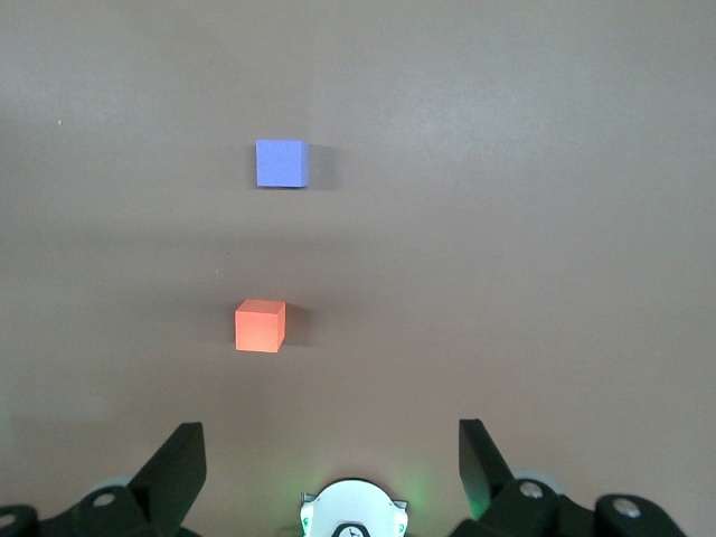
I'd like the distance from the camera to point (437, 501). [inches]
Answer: 29.6in
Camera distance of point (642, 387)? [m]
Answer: 0.682m
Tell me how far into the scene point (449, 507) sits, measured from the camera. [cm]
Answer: 75.2cm
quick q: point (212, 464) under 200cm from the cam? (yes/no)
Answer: Yes
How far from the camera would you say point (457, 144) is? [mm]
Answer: 609mm
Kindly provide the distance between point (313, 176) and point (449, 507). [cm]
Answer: 60.8cm
